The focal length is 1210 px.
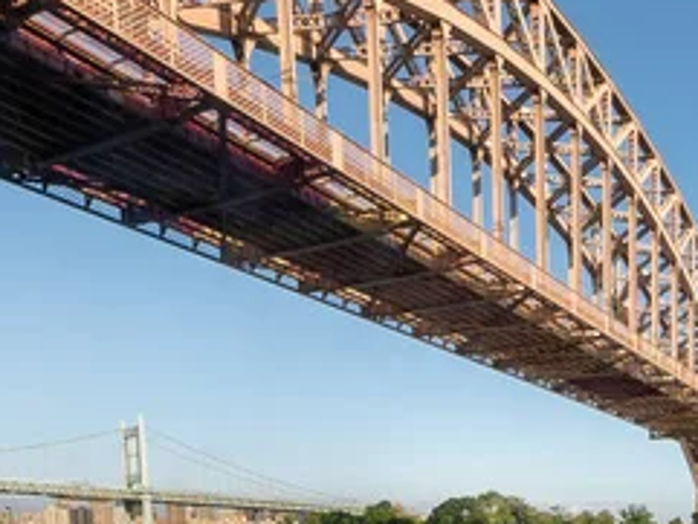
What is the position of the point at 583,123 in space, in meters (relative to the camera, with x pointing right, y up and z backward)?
(9.55, 5.67, -48.24)

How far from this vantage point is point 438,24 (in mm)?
35690

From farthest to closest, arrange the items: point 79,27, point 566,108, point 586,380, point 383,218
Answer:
point 586,380, point 566,108, point 383,218, point 79,27

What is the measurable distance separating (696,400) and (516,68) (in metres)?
30.0

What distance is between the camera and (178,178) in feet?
96.3

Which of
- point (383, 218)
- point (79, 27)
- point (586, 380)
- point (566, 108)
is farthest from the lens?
point (586, 380)

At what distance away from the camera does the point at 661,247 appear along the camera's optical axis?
210 ft

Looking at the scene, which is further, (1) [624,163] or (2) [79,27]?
(1) [624,163]

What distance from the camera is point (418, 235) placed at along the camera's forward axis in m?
35.7

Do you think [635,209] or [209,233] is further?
[635,209]

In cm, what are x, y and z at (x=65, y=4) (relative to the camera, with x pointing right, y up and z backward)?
(-476, 442, -2129)

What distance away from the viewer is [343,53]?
40694mm

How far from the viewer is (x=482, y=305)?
41088 mm

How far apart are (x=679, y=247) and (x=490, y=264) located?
32649 mm

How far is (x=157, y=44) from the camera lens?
23496 mm

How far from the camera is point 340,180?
30.0m

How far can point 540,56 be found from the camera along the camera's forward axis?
45.1m

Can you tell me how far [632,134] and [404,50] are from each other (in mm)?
27027

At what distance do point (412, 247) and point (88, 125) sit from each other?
442 inches

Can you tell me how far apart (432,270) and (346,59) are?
796 centimetres

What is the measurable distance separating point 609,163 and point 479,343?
36.4 ft

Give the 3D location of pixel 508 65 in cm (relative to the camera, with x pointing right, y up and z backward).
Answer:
(552, 684, -4125)
